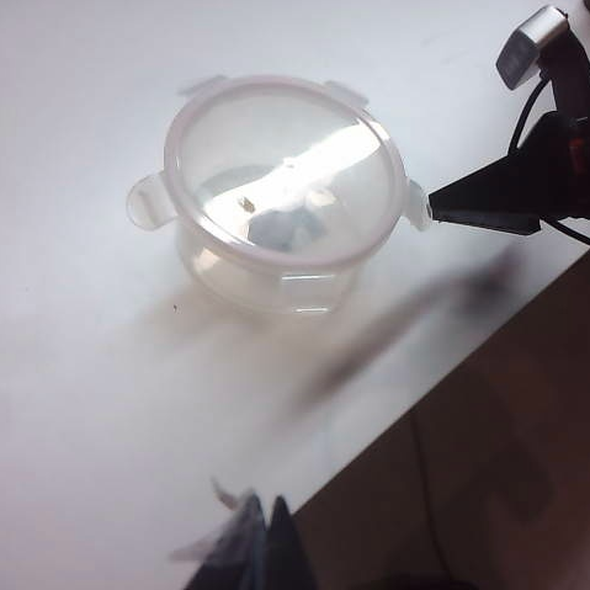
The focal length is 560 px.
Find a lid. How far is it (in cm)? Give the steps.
Pixel: (282, 170)
Opposite edges: (165, 147), (404, 195)
Span in the image = √((404 - 165)² + (195 - 147)²) = 244 px
Real span ≈ 15.5 cm
Distance from the camera = focal length · real span / span in the image = 560 · 15.5 / 244 = 35.6 cm
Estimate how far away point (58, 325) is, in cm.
36.2
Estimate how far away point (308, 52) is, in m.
0.537
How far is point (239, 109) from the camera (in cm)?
38.3
